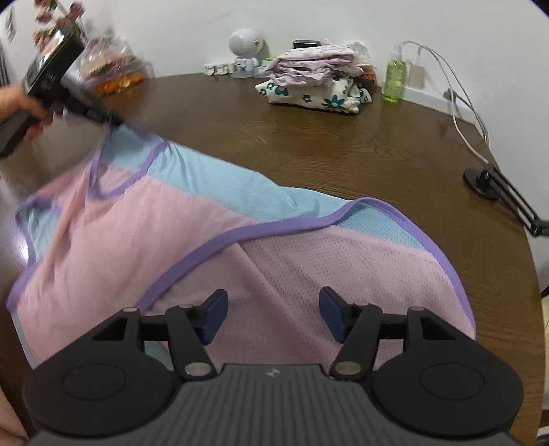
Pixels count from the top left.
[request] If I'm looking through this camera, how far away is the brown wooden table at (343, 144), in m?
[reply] 0.297
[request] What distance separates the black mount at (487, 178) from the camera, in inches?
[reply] 8.7
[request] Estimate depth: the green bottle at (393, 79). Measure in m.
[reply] 0.387
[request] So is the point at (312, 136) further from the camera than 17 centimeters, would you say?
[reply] Yes
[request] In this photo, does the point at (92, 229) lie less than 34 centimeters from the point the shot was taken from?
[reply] Yes
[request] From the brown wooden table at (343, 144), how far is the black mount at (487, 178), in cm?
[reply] 19.0
